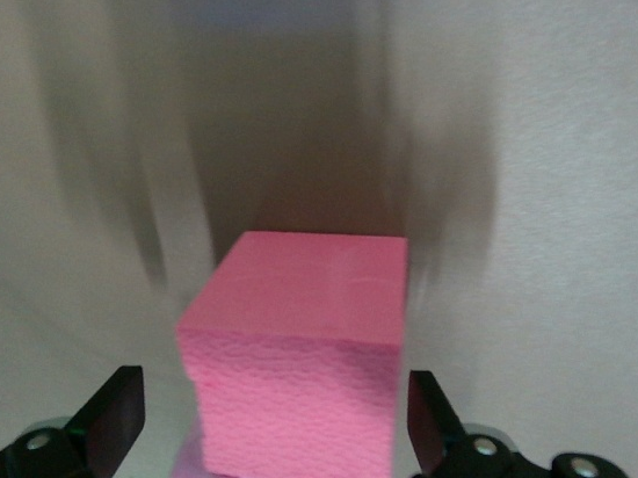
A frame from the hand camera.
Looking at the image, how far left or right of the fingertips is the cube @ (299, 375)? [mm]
Right by 9 mm.
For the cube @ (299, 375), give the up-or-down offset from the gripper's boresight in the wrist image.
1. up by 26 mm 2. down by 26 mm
1.
